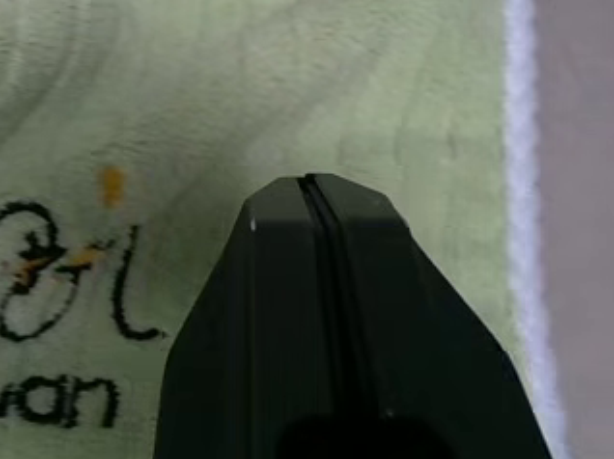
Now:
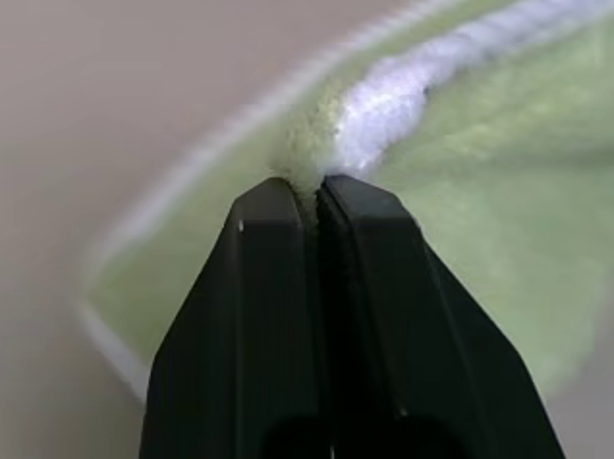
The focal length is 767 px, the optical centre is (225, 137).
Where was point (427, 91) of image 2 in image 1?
moved
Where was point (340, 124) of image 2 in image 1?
moved
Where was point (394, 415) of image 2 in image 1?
on the gripper
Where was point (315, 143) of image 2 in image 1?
moved
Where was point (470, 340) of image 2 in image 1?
on the gripper
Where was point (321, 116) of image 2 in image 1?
moved
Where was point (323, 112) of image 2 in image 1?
moved
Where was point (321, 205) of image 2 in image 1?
on the gripper
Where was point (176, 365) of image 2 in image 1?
on the gripper
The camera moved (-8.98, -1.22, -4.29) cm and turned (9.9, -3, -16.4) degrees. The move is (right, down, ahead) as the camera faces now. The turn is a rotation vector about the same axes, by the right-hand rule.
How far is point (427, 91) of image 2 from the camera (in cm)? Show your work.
Match in image 1: it moved, so can't triangulate
Depth by eye ≈ 10.8 cm
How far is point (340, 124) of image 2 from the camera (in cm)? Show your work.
Match in image 1: it moved, so can't triangulate
Depth by eye ≈ 9.5 cm
